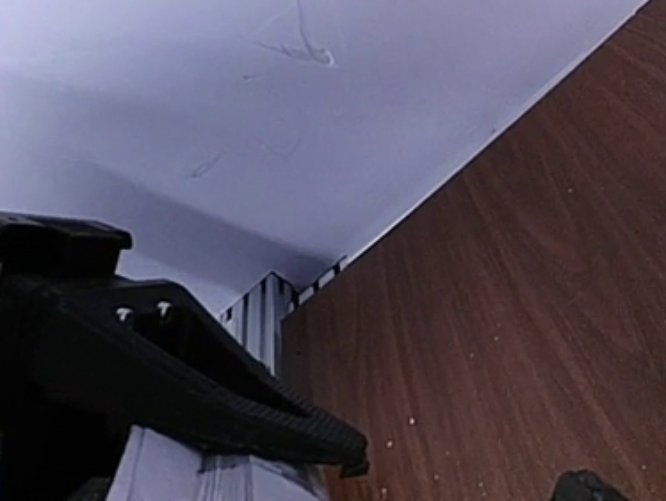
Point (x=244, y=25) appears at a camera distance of 19.5 inches.
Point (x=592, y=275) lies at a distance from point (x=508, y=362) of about 2.9 inches.
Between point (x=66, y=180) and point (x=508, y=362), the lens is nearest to point (x=508, y=362).
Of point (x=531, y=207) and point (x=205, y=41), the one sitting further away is point (x=205, y=41).
